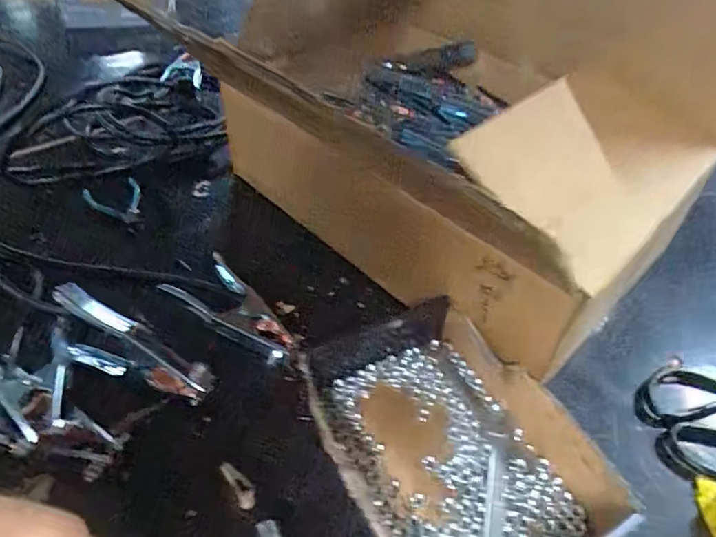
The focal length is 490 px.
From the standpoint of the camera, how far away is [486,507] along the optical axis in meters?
0.410

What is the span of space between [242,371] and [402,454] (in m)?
0.178

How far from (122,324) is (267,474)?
0.643 feet

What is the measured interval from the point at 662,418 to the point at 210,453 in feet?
1.426

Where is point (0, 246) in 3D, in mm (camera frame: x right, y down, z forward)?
(-431, -26, 588)

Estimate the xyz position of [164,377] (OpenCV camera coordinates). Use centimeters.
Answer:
(-18.3, 10.3, 46.2)

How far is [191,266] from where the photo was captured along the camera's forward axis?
60.4 cm

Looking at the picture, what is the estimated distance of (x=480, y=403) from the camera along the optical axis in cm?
47.9

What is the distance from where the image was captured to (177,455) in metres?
0.436

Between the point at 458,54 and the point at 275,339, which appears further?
the point at 458,54

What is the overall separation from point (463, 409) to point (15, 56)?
1.148 meters

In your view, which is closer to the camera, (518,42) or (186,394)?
(186,394)

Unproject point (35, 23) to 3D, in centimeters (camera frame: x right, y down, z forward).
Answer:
(-70.2, -53.4, 106.3)

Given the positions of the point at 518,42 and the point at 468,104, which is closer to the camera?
the point at 518,42

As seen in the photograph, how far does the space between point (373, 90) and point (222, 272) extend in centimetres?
43.2

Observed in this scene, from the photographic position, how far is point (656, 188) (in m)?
0.573

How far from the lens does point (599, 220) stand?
600 mm

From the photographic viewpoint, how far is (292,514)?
404 millimetres

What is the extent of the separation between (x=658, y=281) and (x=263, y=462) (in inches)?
19.96

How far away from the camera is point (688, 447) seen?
46.0cm

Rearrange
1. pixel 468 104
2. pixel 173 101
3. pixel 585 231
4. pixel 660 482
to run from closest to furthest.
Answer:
pixel 660 482, pixel 585 231, pixel 468 104, pixel 173 101

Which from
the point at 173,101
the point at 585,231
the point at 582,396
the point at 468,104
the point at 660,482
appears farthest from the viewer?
the point at 173,101

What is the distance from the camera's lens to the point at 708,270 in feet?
2.004
